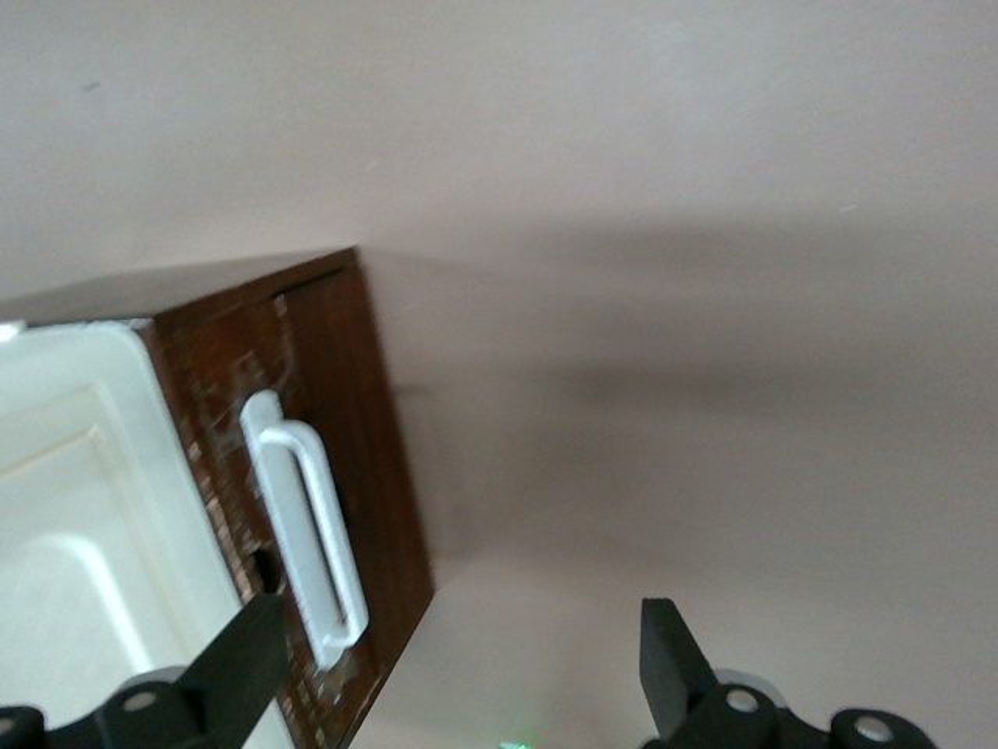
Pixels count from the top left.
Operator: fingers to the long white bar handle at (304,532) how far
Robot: 10.4 inches
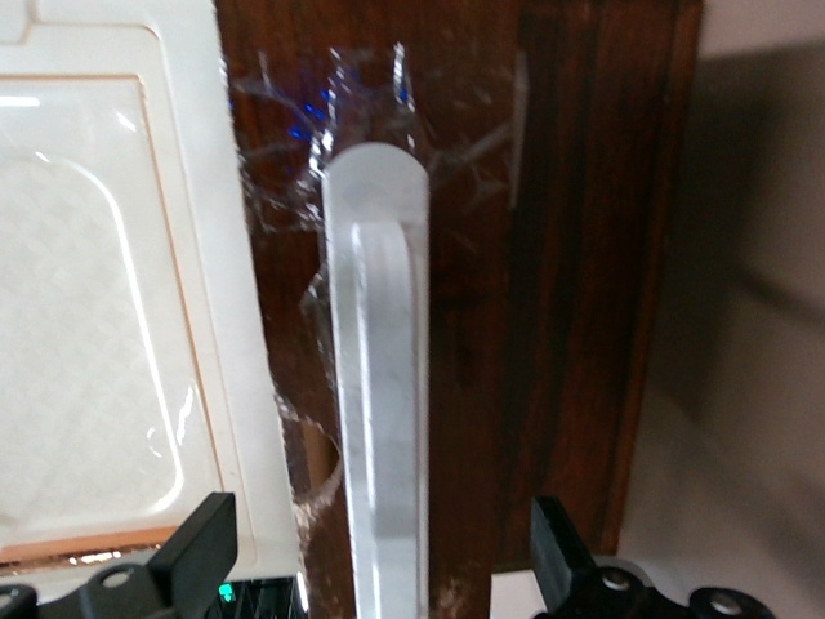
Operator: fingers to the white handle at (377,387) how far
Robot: 1.8 inches
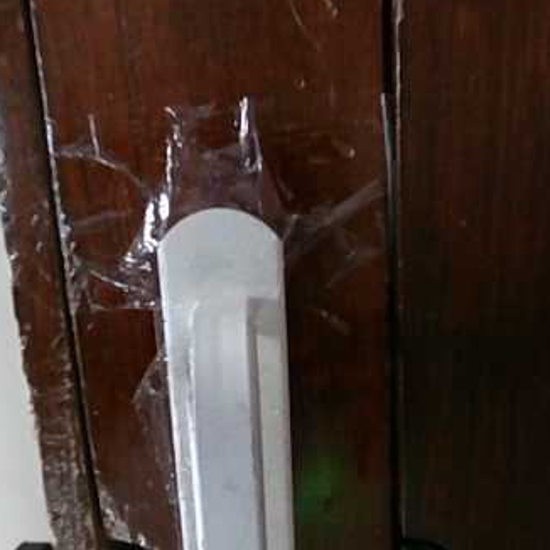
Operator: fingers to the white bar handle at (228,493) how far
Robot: 1.0 inches
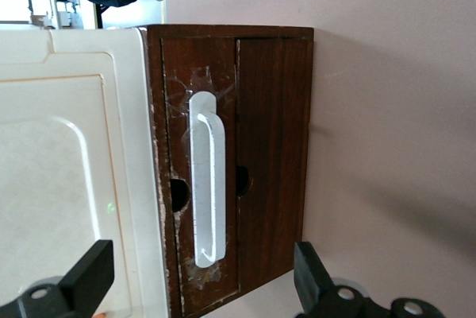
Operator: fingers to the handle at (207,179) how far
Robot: 6.7 inches
